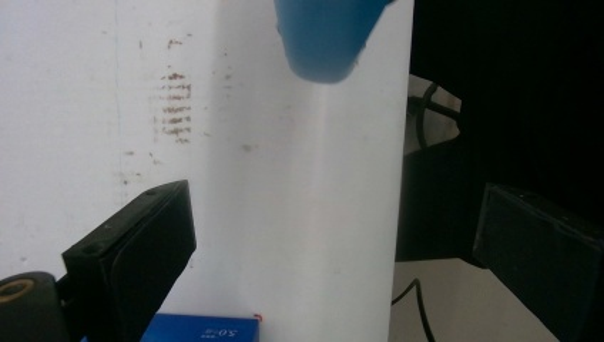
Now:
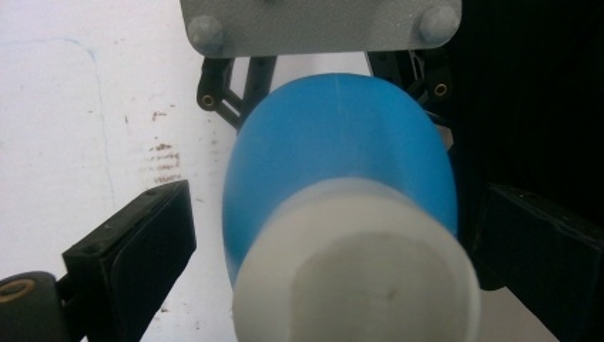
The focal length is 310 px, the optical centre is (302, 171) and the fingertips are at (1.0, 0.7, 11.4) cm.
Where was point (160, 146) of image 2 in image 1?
[172, 75]
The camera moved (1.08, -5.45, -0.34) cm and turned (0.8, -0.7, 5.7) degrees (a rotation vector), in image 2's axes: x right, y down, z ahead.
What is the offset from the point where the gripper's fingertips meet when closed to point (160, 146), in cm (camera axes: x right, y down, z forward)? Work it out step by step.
In image 1: (172, 75)
Lens distortion: small
With the camera's turn undone = (172, 75) rotated by (-0.8, 0.7, -5.7) degrees = (168, 93)
Shift in y = 93 - 146 = -53 px
Pixels from centre = 93 - 171 = -78 px
Depth = (focal length × move down - pixels from centre × move ahead) / shift = (310 × (-5.45) - (-78) × (-0.34)) / (-53) = (-1689.5 - 26.52) / (-53) = -1716.02 / (-53) = 32.4 cm
Right of the camera = (x - centre x) × depth / focal length = (160 - 302) × 32.4 / 310 = -14.8 cm
Down from the camera = (y - centre y) × depth / focal length = (146 - 171) × 32.4 / 310 = -2.6 cm
Offset = (right, down, depth) - fingertips = (-14.8, -2.6, 32.4) - (1.0, 0.7, 11.4) = (-15.8, -3.3, 21.0) cm
Would closing now pinch that exact spot? no
